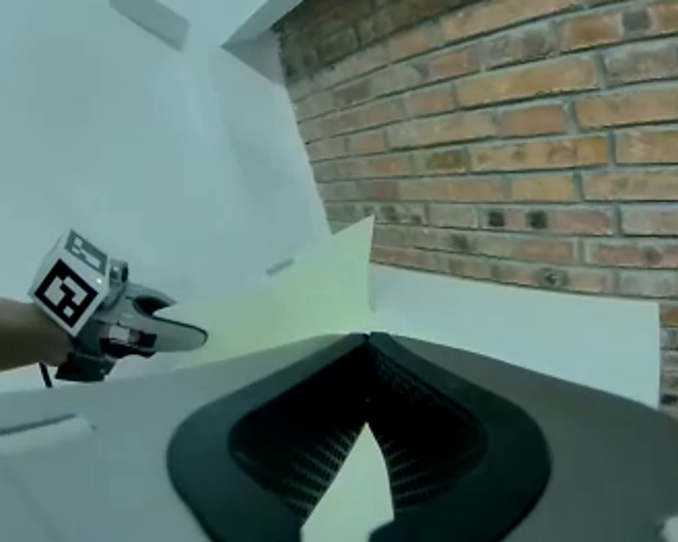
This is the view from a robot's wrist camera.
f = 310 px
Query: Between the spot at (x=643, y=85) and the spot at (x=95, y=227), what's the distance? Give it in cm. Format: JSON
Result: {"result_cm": 111.7}
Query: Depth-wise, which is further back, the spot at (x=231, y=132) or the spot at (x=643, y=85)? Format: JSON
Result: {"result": "spot at (x=231, y=132)"}
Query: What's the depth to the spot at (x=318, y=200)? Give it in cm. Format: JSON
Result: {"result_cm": 89.4}
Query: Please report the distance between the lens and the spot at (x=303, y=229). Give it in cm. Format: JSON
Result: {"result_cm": 88.9}
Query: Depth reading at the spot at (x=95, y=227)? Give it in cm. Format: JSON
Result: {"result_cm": 68.8}
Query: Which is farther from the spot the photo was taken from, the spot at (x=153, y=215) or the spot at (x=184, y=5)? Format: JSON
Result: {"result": "spot at (x=153, y=215)"}
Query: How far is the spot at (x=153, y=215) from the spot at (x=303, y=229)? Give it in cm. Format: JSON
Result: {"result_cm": 41.0}
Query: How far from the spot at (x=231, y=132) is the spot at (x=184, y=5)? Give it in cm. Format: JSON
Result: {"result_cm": 34.3}
